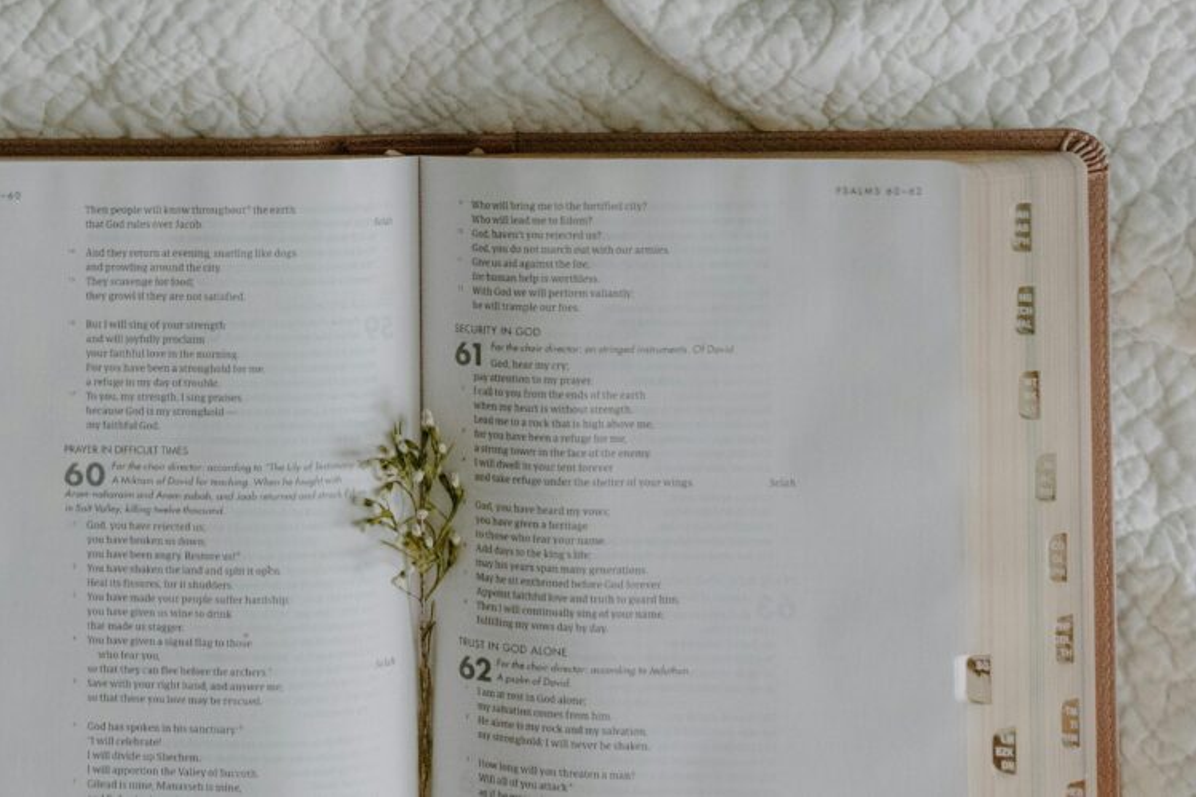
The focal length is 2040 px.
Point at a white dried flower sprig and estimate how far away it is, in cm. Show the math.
Pixel: (415, 507)
Edge pixels: (423, 412), (425, 601)
Size in the image = sqrt((425 - 423)^2 + (601 - 412)^2) = 189 px
True size: about 4.6 cm
Distance = focal length * true size / size in the image = 2040 * 4.6 / 189 = 49.7 cm
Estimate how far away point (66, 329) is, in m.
0.504
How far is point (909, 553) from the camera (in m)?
0.495
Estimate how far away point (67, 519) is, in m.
0.504
